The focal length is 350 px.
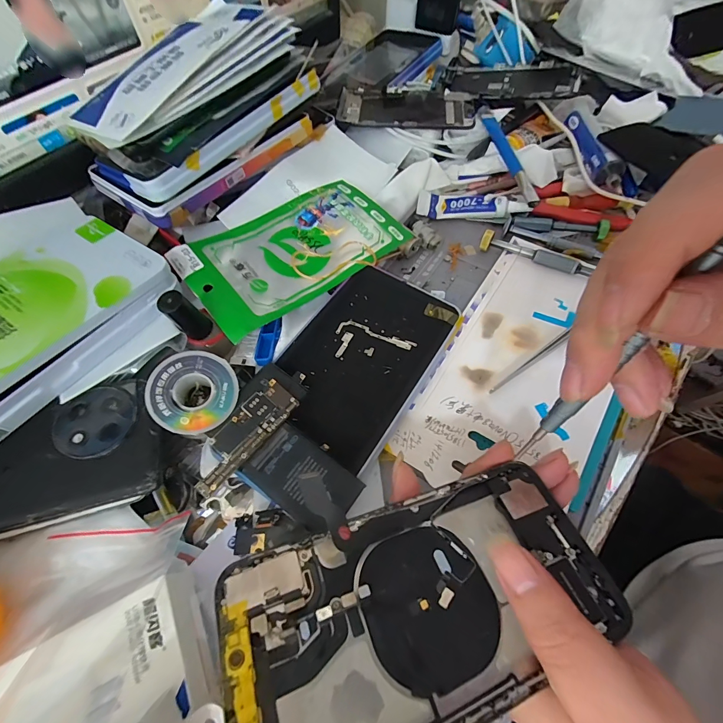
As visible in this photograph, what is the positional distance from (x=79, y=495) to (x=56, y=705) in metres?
0.090

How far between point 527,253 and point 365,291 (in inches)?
5.88

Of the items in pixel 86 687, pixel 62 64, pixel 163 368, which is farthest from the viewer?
pixel 62 64

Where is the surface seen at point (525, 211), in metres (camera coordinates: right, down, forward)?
(0.157, -0.143, 0.333)

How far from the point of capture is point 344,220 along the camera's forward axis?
1.008 ft

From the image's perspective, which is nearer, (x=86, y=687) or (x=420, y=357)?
(x=86, y=687)

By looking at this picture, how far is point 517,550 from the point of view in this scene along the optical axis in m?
0.140

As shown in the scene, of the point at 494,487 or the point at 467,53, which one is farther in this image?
the point at 467,53

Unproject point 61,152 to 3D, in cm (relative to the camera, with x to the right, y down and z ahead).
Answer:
(-24.5, -17.1, 28.5)

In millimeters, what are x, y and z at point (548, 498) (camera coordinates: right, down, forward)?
(93, 68, 173)

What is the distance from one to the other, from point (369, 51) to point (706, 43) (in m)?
0.425

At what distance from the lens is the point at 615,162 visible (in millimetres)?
315

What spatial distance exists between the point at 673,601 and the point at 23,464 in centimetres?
48.0

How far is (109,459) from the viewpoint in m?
0.203

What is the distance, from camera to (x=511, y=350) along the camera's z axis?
26.6 cm

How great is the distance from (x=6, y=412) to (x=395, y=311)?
0.253 m

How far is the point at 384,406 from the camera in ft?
0.806

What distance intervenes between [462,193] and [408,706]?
38.6 centimetres

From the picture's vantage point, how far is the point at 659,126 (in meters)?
0.370

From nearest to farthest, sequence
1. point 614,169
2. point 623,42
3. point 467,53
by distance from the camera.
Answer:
point 614,169 < point 623,42 < point 467,53

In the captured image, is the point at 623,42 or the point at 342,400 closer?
the point at 342,400

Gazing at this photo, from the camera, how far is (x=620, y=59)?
1.397 feet

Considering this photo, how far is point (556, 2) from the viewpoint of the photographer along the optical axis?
472mm
